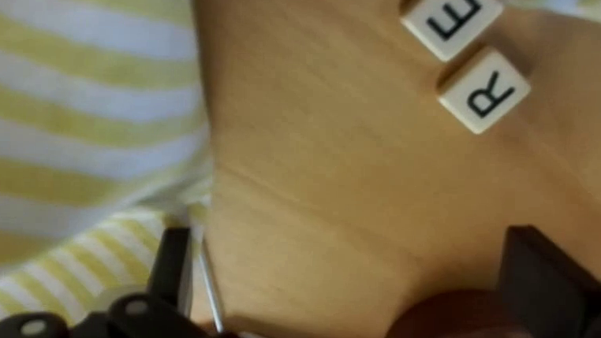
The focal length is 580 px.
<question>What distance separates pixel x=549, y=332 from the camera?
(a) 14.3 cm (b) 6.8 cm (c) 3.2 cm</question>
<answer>a</answer>
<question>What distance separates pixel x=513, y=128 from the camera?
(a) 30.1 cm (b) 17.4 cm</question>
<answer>b</answer>
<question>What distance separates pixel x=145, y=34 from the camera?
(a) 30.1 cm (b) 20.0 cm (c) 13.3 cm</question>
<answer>c</answer>
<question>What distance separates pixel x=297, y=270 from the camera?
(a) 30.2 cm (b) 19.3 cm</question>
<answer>b</answer>
